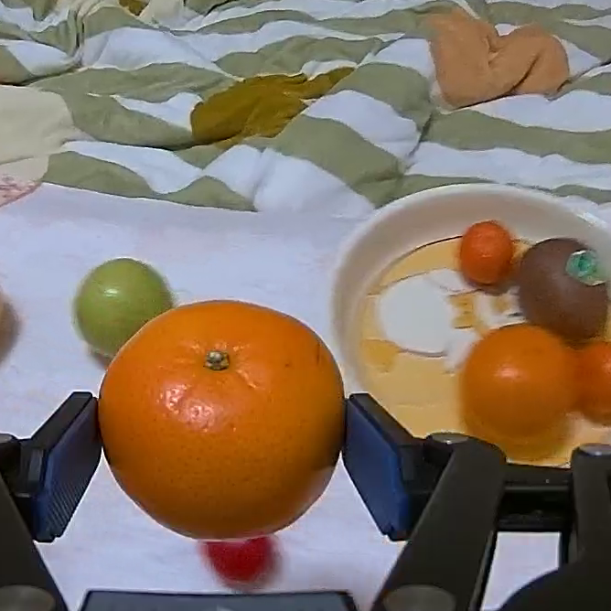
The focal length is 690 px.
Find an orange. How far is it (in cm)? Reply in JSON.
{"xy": [224, 398], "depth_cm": 12.4}
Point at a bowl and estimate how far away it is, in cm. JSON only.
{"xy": [433, 216], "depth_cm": 39.8}
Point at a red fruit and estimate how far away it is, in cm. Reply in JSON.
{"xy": [244, 562], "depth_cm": 26.9}
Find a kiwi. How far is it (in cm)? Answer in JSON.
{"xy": [560, 273], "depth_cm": 32.8}
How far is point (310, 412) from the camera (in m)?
0.126
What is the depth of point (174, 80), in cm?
90.5
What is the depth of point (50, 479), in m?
0.102
